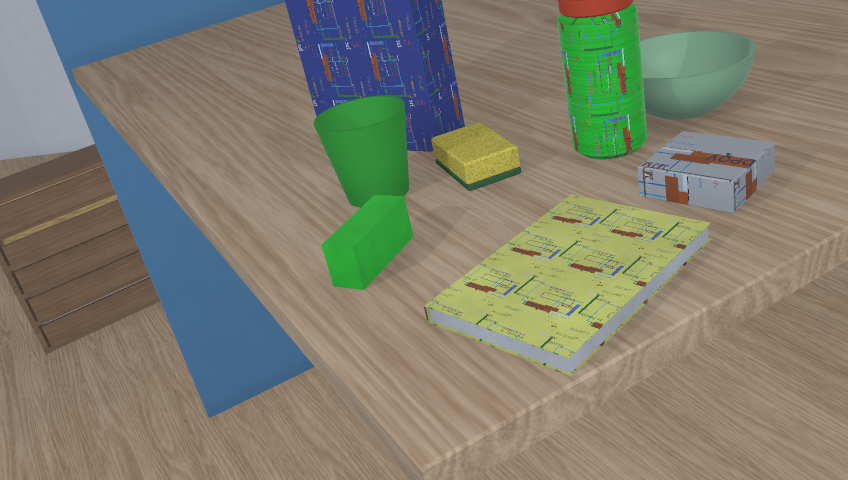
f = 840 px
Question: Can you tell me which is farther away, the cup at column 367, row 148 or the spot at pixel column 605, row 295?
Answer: cup at column 367, row 148

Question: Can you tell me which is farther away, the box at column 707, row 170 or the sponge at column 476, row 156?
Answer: sponge

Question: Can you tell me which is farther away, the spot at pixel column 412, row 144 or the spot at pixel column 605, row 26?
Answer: spot at pixel column 412, row 144

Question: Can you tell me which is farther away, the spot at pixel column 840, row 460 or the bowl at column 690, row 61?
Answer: spot at pixel column 840, row 460

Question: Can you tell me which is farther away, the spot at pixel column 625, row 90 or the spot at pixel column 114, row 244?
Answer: spot at pixel column 114, row 244

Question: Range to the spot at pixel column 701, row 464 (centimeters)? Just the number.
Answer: 156.6

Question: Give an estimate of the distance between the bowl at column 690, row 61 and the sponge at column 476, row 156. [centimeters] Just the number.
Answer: 28.0

